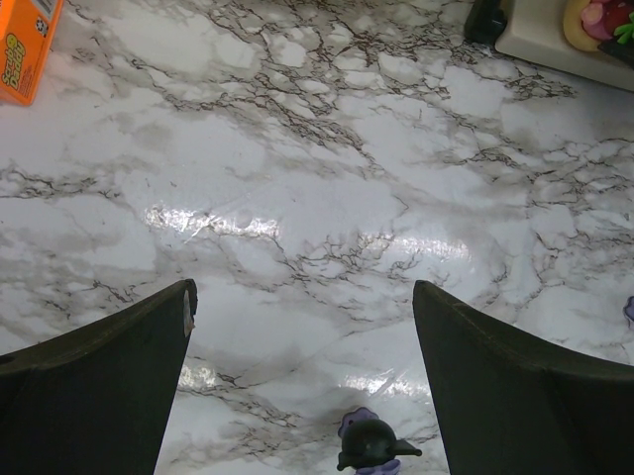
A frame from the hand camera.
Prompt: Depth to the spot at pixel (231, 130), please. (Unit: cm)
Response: about 30.0 cm

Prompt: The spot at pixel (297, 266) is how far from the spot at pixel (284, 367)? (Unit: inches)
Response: about 3.0 in

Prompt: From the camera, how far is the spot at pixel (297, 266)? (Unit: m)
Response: about 0.300 m

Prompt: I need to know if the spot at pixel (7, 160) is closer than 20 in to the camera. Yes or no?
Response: yes

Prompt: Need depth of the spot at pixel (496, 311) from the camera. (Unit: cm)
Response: about 32.2 cm

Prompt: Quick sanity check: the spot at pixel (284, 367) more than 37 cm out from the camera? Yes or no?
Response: no

